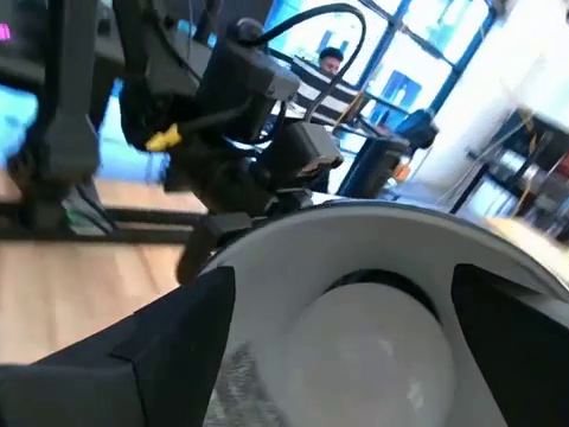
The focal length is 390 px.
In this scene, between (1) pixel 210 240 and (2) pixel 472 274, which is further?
(1) pixel 210 240

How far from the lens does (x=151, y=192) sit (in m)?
0.763

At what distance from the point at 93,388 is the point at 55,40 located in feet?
1.650

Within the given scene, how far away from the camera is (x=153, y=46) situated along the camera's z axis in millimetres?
359

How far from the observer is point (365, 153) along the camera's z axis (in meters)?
1.482

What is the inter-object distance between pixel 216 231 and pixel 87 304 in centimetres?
35.1

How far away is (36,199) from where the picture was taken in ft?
1.697

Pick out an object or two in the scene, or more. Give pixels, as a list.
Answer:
- white lightbulb (368, 338)

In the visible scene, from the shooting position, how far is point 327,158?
282mm

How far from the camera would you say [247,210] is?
11.34 inches

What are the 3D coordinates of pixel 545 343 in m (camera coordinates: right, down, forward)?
(0.048, 0.024, 0.066)

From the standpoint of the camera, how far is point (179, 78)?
36.7 cm

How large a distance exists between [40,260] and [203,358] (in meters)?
0.526

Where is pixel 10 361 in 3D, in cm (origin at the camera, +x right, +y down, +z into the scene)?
(-27.3, 14.7, 39.6)

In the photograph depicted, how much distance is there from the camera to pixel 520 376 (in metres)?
0.074

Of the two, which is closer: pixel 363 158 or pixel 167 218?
pixel 167 218

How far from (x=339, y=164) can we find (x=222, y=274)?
0.740 ft

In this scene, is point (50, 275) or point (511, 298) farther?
point (50, 275)
